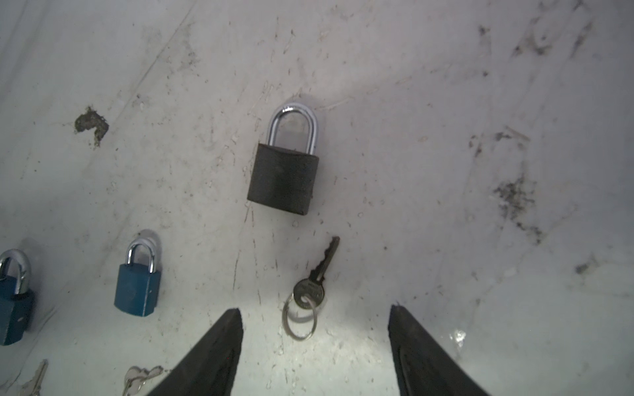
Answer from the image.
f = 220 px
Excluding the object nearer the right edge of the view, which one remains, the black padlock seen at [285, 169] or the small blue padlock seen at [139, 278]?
the small blue padlock

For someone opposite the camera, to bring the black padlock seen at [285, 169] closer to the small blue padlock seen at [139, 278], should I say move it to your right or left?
right

